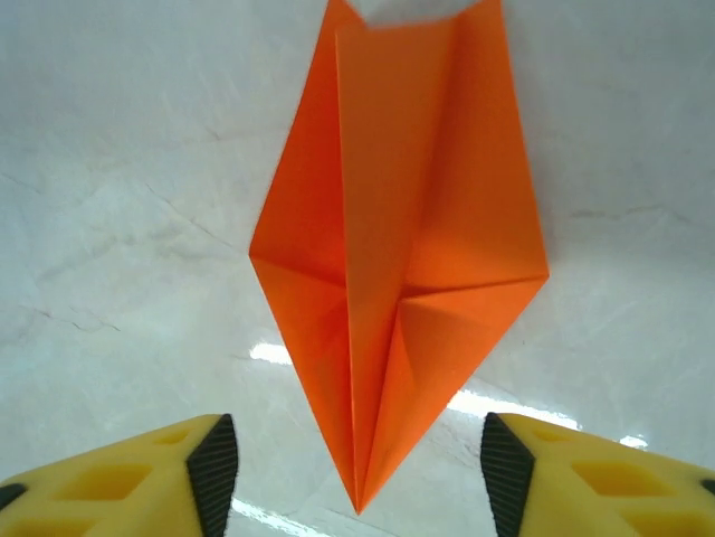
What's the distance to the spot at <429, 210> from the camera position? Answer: 16.0 cm
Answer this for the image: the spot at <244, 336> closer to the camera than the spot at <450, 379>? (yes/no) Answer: No
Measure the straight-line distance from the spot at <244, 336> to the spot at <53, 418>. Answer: 14.8 cm
